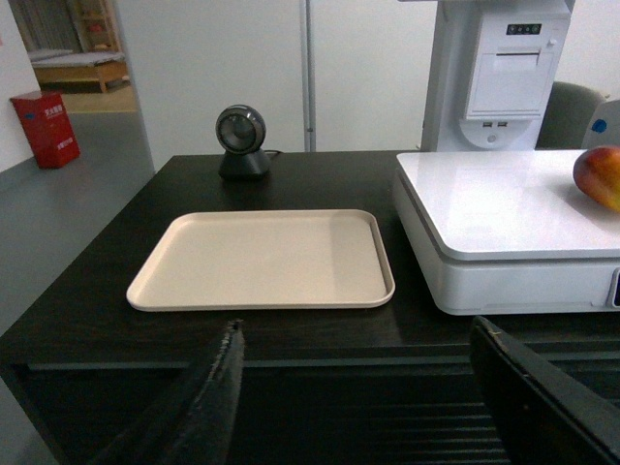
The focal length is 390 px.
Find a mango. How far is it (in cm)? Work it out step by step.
Pixel: (597, 165)
Opposite edges: (596, 147), (596, 201)
Size in pixels = 201 - 147 = 54 px
Real size ≈ 6.0 cm
Depth = focal length · real size / size in pixels = 390 · 6.0 / 54 = 43.3 cm
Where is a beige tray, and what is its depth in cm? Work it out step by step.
Pixel: (295, 259)
Opposite edges: (146, 262), (387, 258)
Size in pixels = √((387 - 146)² + (262 - 258)²) = 241 px
Real size ≈ 30.4 cm
Depth = focal length · real size / size in pixels = 390 · 30.4 / 241 = 49.2 cm
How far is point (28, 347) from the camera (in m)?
0.387
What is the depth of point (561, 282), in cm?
36.6
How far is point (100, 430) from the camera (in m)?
0.428
